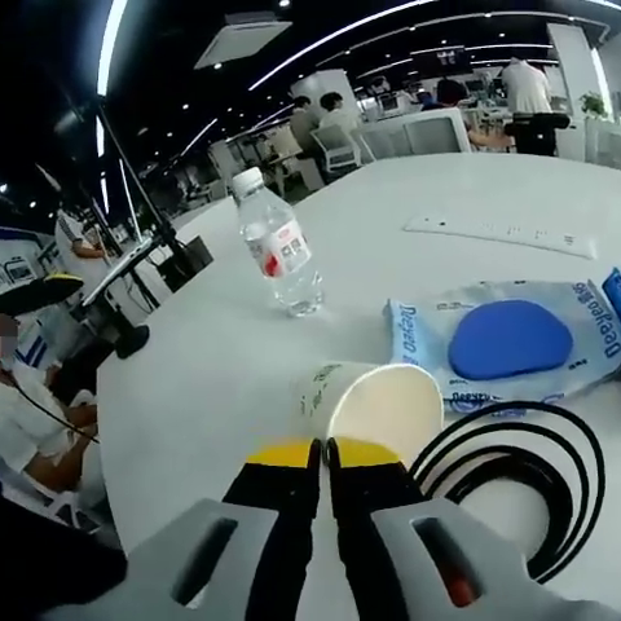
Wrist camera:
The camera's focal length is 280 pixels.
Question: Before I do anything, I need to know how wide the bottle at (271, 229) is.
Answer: Around 5.6 centimeters.

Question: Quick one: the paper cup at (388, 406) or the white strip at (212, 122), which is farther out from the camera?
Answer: The white strip.

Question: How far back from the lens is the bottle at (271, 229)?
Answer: Around 26.4 centimeters.

